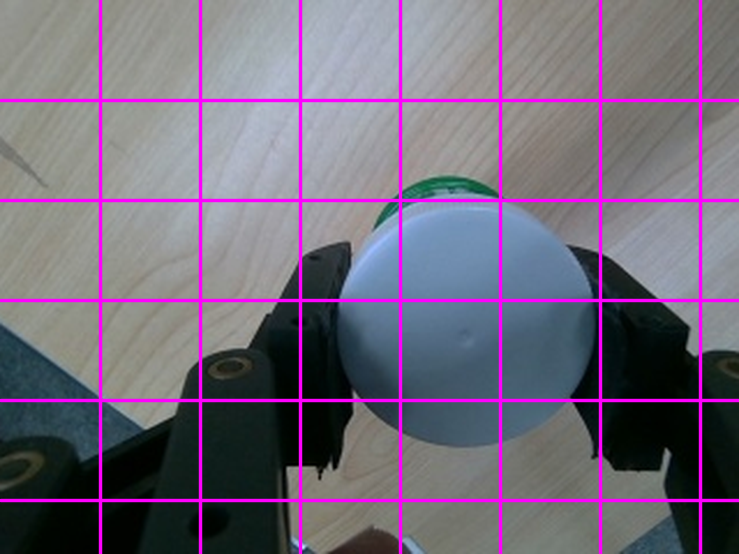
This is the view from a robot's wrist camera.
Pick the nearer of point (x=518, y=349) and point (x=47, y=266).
Point (x=518, y=349), I think.
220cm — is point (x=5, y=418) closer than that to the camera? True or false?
true
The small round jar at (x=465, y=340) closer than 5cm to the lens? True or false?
false
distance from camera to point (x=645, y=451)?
I'd estimate 7.8cm.
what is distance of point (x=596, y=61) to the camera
It's roughly 17.6cm from the lens.
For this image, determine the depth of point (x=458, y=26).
17.9cm or so.
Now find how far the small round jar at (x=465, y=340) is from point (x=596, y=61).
That's roughly 14.4cm.
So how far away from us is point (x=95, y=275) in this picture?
Approximately 22.9cm.
